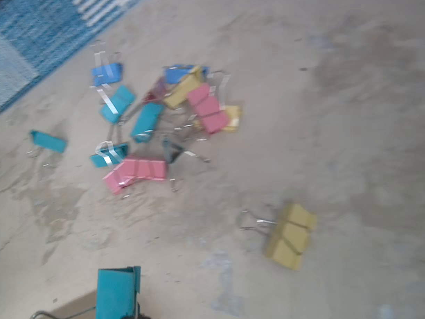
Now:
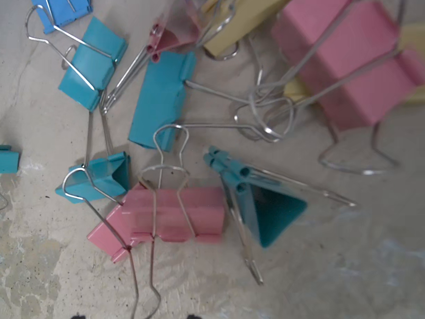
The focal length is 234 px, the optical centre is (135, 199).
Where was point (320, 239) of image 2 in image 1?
[201, 179]
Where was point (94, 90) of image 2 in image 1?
[116, 115]
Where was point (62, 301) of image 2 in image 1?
[79, 219]
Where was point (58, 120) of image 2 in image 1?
[93, 128]
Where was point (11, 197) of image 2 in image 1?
[56, 166]
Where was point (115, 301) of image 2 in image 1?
[110, 215]
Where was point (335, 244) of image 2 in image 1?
[205, 180]
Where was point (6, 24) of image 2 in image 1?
[70, 77]
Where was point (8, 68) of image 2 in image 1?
[66, 99]
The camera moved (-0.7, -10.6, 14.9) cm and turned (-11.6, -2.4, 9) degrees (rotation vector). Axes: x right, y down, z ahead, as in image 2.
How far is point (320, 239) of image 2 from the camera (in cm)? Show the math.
Match in image 1: (201, 179)
Lens distortion: small
With the camera's turn undone = (201, 179) rotated by (11.6, 2.4, -9) degrees = (207, 118)
Parallax in y = 118 - 239 = -121 px
Pixels from centre = 118 - 199 = -81 px
Depth = (focal length * move down - pixels from centre * move ahead) / parallax = (234 * (-10.6) - (-81) * 14.9) / (-121) = (-2480.4 - (-1206.9)) / (-121) = -1273.5 / (-121) = 10.5 cm
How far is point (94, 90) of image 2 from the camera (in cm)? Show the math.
Match in image 1: (116, 115)
Lens distortion: small, but non-square pixels can throw off triangulation
Depth by eye ~ 17.2 cm
